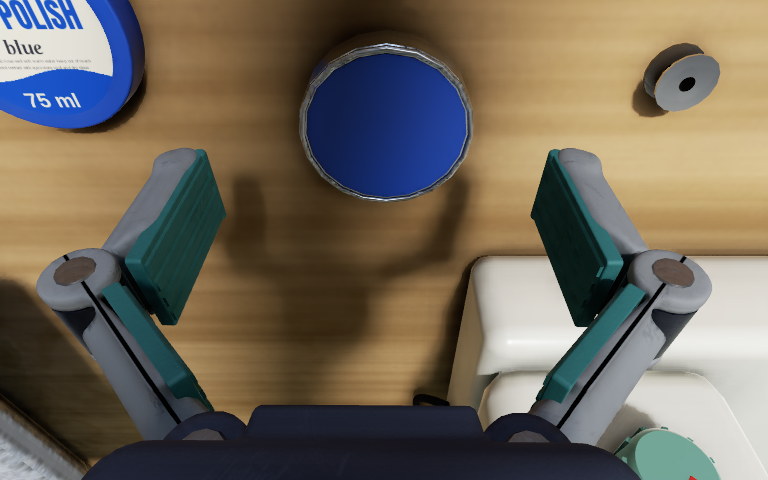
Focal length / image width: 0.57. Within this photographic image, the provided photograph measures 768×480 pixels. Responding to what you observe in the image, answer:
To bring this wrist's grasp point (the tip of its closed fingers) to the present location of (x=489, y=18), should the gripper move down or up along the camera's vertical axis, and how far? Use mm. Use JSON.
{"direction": "up", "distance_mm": 66}

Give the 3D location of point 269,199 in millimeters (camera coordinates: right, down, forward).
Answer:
(-59, -21, 230)

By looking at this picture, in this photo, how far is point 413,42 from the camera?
0.17 m

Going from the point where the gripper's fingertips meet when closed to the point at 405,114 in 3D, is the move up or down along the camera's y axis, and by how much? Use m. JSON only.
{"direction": "up", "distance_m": 0.032}

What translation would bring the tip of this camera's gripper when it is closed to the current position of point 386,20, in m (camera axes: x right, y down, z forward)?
(0.003, -0.066, 0.035)

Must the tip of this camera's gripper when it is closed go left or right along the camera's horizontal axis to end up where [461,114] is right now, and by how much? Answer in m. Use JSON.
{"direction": "right", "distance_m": 0.033}

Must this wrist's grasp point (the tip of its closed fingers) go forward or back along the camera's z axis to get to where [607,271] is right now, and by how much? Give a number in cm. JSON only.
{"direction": "back", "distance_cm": 3.9}

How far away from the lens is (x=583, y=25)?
171mm

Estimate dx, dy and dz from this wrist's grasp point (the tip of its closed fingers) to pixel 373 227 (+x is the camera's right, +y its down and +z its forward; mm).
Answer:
(-4, 11, 108)

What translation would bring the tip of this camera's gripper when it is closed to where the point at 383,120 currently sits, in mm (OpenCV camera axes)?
(2, -31, 46)

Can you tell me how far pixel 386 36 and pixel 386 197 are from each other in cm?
7.0

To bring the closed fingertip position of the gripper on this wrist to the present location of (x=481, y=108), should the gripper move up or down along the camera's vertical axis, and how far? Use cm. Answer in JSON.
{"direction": "up", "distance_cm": 4.0}

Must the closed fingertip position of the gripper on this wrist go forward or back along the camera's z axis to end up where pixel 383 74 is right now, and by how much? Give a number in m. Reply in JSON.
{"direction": "forward", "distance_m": 0.033}

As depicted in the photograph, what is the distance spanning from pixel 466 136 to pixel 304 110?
0.219ft

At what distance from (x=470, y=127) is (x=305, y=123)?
0.07 meters

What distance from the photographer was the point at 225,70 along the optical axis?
0.602 ft

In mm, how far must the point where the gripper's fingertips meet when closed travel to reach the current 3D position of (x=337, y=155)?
63

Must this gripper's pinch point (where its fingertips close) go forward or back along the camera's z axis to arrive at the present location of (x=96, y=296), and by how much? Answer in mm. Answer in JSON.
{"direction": "back", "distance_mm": 46}

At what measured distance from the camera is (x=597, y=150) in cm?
20.9

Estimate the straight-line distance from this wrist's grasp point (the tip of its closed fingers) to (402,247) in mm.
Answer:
121
